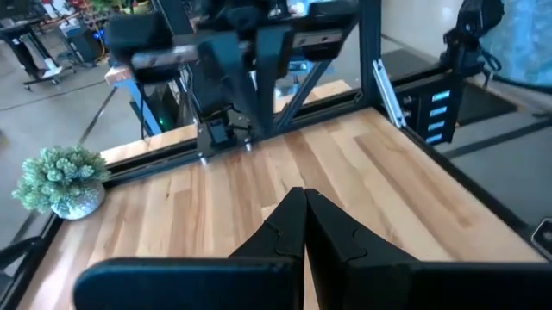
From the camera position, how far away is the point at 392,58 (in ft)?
10.627

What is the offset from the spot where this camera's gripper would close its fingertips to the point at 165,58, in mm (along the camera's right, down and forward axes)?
(-97, -96, 106)

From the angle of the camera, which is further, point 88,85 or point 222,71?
point 88,85

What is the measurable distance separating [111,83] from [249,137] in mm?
1314

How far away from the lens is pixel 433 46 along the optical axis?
321.6cm

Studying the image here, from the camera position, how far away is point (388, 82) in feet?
1.974

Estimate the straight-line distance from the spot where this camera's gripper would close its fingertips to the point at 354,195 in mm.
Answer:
384

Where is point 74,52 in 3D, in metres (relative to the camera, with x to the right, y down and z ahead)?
(-3.480, -1.796, 4.732)

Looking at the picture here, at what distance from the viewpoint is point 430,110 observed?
705 mm

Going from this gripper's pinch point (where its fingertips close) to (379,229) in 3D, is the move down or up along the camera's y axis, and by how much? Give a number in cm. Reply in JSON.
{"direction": "down", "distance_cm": 8.7}

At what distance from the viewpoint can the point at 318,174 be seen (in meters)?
0.533

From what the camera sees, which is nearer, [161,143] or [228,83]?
[228,83]

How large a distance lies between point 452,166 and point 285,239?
505 mm

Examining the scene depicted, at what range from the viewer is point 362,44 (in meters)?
0.583

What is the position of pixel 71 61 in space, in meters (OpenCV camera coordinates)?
(-3.577, -1.666, 4.783)

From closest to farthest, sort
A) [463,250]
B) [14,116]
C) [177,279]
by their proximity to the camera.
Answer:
[177,279]
[463,250]
[14,116]

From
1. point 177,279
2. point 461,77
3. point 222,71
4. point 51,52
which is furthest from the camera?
point 51,52

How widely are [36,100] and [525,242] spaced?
5.902 meters

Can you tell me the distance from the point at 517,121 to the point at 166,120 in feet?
8.014

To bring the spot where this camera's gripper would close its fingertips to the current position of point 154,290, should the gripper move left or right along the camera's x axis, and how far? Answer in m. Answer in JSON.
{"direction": "left", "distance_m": 0.026}

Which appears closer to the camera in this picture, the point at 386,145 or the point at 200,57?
the point at 200,57

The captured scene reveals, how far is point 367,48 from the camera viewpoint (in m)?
0.587

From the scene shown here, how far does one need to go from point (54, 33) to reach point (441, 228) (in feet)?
20.107

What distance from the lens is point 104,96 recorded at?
3.898m

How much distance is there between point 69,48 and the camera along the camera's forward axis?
4.667 metres

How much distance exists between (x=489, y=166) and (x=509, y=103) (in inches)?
30.40

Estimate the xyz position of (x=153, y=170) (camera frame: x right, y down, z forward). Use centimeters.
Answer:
(-29.2, 3.1, 65.2)
